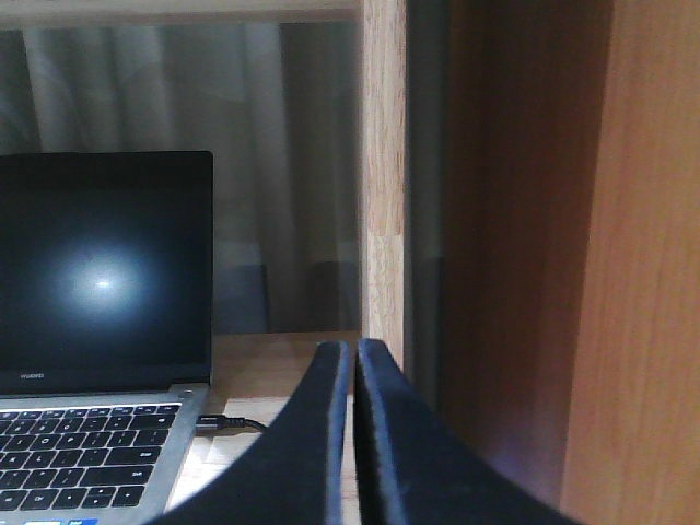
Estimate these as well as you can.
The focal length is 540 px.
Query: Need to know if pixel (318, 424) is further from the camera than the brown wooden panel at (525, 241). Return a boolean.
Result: False
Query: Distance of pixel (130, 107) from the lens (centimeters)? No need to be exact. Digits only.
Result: 62
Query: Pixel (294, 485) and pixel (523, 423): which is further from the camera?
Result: pixel (523, 423)
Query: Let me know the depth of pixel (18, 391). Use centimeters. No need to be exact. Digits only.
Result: 48
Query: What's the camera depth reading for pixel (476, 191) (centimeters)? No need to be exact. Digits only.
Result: 62
